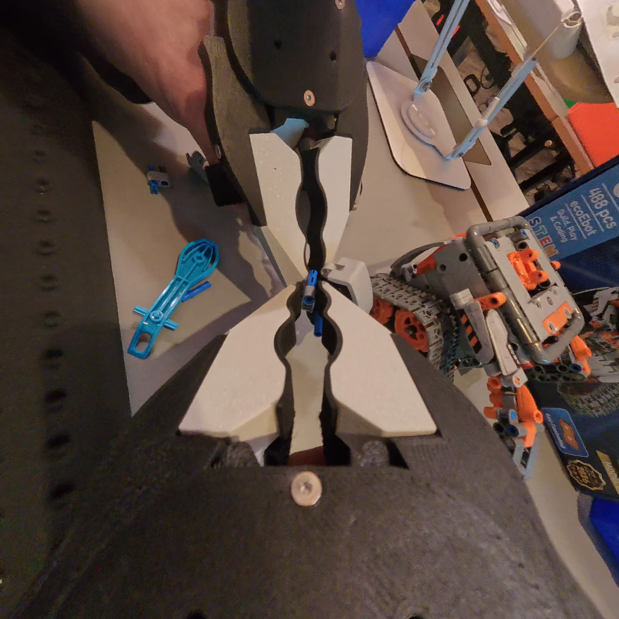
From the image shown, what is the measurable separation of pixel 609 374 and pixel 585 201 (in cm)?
17.2

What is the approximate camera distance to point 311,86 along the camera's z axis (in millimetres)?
123

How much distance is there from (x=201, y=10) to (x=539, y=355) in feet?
0.834

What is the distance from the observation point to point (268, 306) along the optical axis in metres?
0.110

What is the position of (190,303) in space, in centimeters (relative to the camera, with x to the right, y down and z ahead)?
(-8.8, -0.5, 19.2)

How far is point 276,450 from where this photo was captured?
0.183 metres

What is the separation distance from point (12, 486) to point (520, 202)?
718mm

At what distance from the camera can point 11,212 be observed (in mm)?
148

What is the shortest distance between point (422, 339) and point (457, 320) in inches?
1.08

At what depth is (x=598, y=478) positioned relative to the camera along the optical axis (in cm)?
28.0

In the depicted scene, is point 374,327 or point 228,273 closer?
point 374,327

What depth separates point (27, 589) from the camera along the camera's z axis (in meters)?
0.109

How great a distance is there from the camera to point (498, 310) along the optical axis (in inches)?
6.45

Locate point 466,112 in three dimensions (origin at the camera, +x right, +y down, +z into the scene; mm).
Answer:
(318, -399, 527)

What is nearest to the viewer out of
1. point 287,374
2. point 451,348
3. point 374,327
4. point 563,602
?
point 563,602

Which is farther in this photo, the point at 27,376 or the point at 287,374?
the point at 27,376

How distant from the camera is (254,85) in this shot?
11.0 cm
